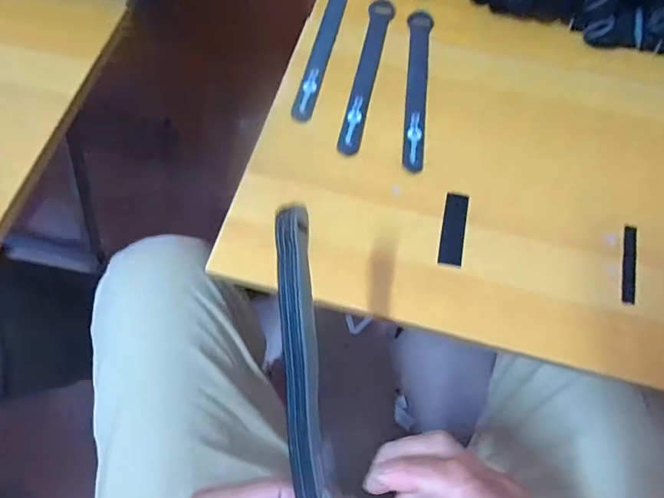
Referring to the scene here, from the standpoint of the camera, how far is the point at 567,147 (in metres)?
0.389

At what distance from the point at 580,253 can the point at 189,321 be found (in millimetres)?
330

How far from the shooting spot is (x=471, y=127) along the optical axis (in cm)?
41.8

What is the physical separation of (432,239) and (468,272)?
39mm

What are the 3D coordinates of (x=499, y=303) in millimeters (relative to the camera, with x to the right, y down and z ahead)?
(133, 44, 361)

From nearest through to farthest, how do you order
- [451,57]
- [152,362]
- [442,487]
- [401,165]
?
[442,487]
[152,362]
[401,165]
[451,57]

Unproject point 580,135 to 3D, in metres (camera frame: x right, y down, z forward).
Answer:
(0.213, -0.097, 0.391)

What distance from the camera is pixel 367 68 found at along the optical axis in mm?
457

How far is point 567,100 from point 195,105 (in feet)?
1.368

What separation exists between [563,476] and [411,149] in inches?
11.70

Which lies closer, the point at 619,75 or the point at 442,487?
the point at 442,487

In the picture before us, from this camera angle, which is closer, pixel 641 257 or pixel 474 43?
pixel 641 257

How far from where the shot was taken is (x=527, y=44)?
45.6 cm

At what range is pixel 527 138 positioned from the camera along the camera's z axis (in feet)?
1.309

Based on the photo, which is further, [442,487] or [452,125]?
[452,125]

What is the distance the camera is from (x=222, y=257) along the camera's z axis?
367mm

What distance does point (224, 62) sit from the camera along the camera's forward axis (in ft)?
1.865

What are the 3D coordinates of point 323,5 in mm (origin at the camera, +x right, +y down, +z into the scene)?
(-10, -263, 490)

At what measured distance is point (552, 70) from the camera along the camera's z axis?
0.433 m

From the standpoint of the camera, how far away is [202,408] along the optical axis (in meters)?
0.367

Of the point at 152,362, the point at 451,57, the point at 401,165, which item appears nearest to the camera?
the point at 152,362

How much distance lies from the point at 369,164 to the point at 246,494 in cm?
27.8

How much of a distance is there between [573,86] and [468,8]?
5.98 inches
